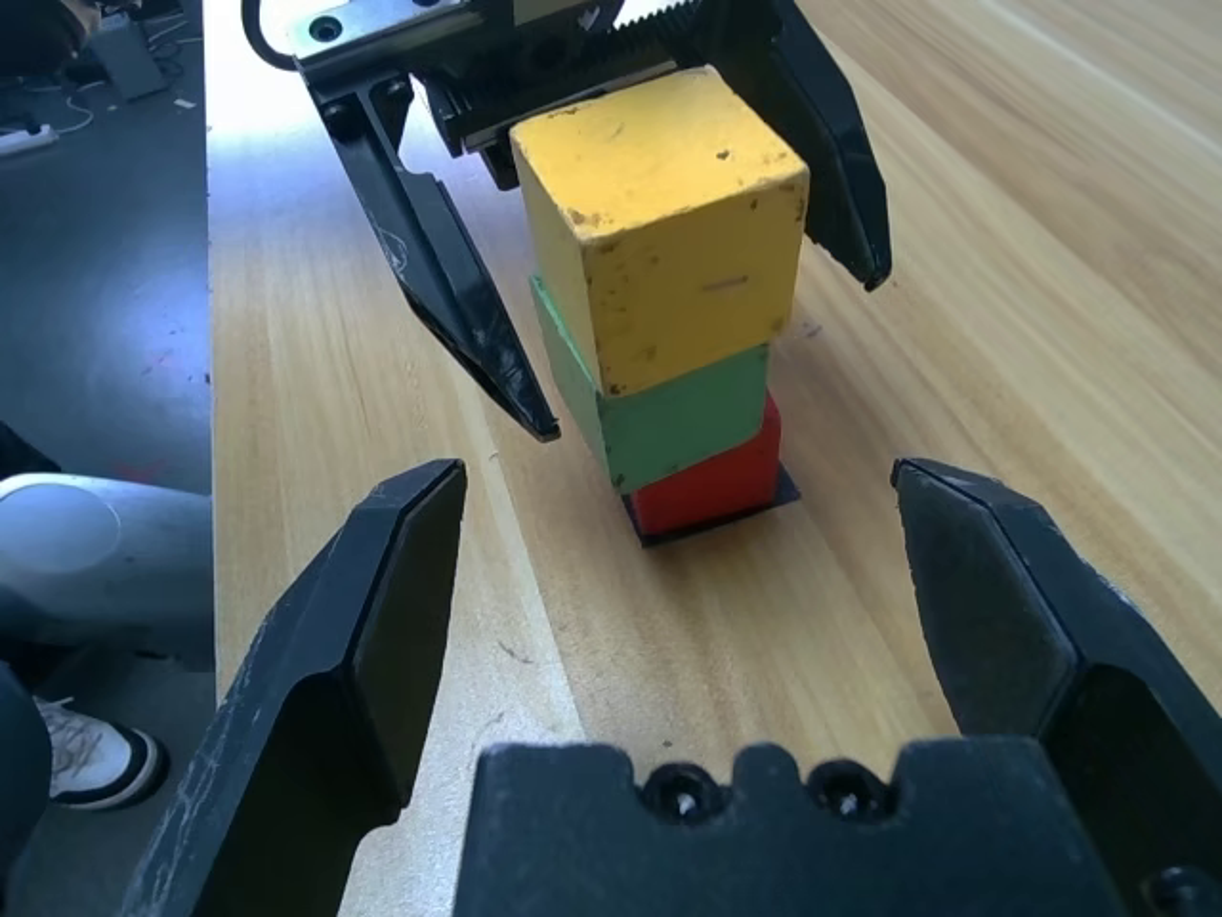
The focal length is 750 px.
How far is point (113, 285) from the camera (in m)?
1.52
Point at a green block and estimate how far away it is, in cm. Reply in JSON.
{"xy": [652, 434], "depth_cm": 17.2}
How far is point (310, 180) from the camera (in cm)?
34.0
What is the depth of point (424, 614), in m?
0.10
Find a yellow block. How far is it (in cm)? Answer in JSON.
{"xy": [663, 195], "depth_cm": 12.0}
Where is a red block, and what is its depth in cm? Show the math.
Pixel: (732, 482)
Edge pixels: (650, 535), (780, 442)
Span in pixels = √((780 - 650)² + (535 - 442)²) = 160 px
True span ≈ 4.6 cm
Distance from the camera = focal length · true span / span in pixels = 750 · 4.6 / 160 = 21.6 cm
